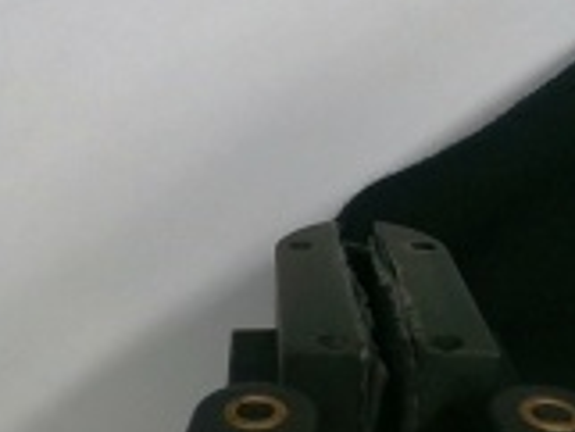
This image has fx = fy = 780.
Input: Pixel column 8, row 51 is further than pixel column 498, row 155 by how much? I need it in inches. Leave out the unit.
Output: 1.4
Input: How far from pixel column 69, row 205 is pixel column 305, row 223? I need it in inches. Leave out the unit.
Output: 2.4
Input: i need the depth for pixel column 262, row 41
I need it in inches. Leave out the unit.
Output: 8.6
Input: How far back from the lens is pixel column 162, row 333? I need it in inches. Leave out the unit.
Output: 7.1
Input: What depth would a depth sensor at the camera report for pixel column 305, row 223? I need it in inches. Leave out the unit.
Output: 7.6
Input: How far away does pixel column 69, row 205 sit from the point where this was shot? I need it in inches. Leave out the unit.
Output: 7.7
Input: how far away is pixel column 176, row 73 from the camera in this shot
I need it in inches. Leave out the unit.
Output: 8.5
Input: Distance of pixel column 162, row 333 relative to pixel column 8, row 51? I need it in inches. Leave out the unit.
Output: 3.9
